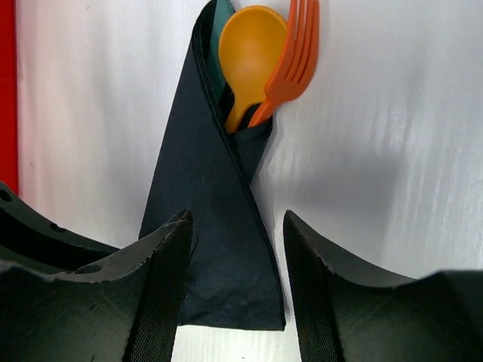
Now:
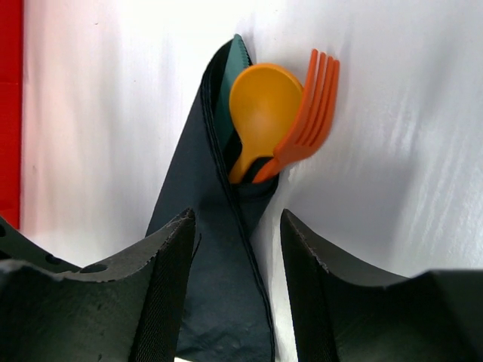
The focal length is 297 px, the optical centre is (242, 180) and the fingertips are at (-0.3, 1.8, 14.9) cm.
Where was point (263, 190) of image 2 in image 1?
[259, 133]
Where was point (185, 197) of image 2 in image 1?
[184, 151]
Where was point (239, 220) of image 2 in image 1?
[238, 167]
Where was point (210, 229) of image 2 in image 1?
[211, 180]
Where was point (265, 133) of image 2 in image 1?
[255, 76]
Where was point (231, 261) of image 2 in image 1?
[233, 212]
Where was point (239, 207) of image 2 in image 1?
[237, 154]
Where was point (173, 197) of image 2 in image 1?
[173, 154]
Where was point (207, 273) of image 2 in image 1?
[210, 229]
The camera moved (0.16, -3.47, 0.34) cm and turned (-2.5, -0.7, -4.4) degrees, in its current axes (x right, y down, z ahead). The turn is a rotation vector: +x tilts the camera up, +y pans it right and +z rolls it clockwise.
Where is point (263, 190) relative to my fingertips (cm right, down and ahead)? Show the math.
Same point in image 1: (259, 133)
Lens distortion: small
Corrected for the turn = (259, 133) rotated by (2.5, 0.7, 4.4) degrees = (267, 121)
Disparity in y = 121 - 190 = -69 px
Pixels from centre = 121 - 180 = -59 px
Depth = (focal length × move down - pixels from centre × move ahead) / disparity = (297 × (-3.47) - (-59) × 0.34) / (-69) = (-1030.59 - (-20.06)) / (-69) = -1010.53 / (-69) = 14.6 cm
Right of the camera = (x - centre x) × depth / focal length = (263 - 242) × 14.6 / 297 = 1.0 cm
Down from the camera = (y - centre y) × depth / focal length = (190 - 180) × 14.6 / 297 = 0.5 cm
Offset = (right, down, depth) - fingertips = (1.0, 0.5, 14.6) - (-0.3, 1.8, 14.9) = (1.3, -1.3, -0.3) cm
If I closed now, would that point be between the fingertips? maybe
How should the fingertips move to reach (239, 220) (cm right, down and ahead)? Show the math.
Same point in image 1: (238, 167)
Lens distortion: small
Corrected for the turn = (238, 167) rotated by (2.5, 0.7, 4.4) degrees = (243, 154)
Disparity in y = 154 - 220 = -66 px
Pixels from centre = 154 - 180 = -26 px
Depth = (focal length × move down - pixels from centre × move ahead) / disparity = (297 × (-3.47) - (-26) × 0.34) / (-66) = (-1030.59 - (-8.84)) / (-66) = -1021.75 / (-66) = 15.5 cm
Right of the camera = (x - centre x) × depth / focal length = (239 - 242) × 15.5 / 297 = -0.2 cm
Down from the camera = (y - centre y) × depth / focal length = (220 - 180) × 15.5 / 297 = 2.1 cm
Offset = (right, down, depth) - fingertips = (-0.2, 2.1, 15.5) - (-0.3, 1.8, 14.9) = (0.1, 0.3, 0.6) cm
If I closed now, would that point be between the fingertips? yes
